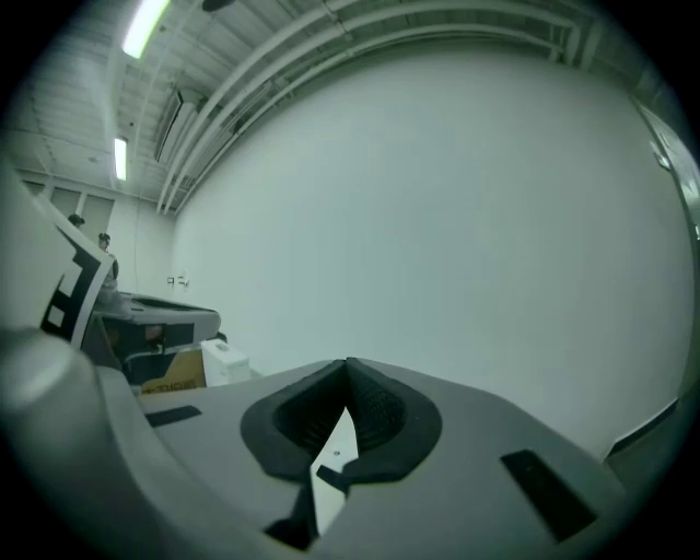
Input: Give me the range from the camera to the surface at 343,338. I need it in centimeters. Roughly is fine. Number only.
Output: 58
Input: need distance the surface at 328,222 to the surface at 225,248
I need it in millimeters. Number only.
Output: 875
